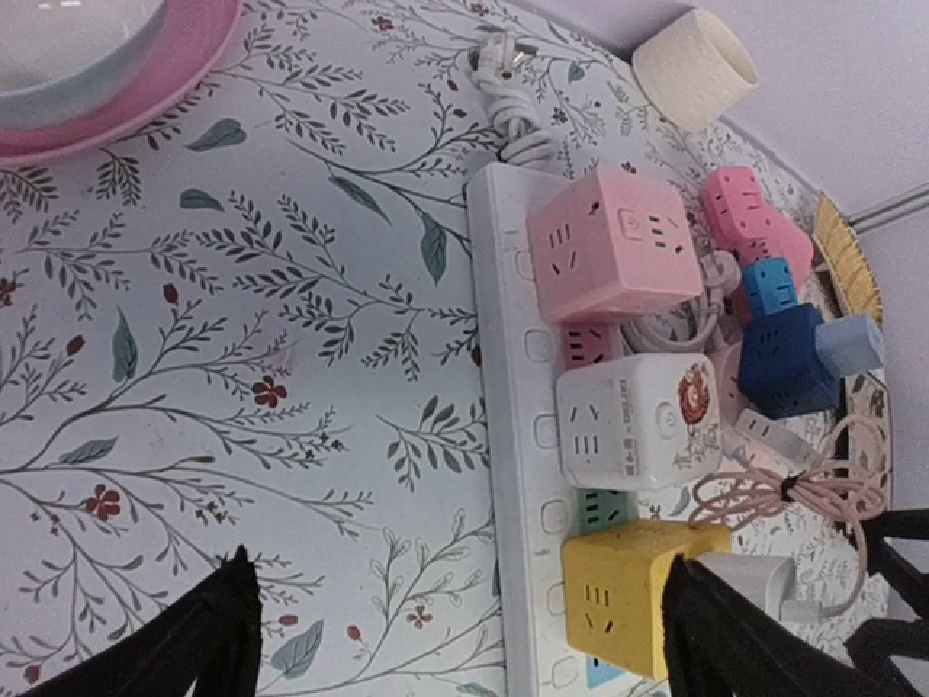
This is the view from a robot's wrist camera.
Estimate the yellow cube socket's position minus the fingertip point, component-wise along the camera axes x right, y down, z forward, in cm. [6.6, 4.3, 9.4]
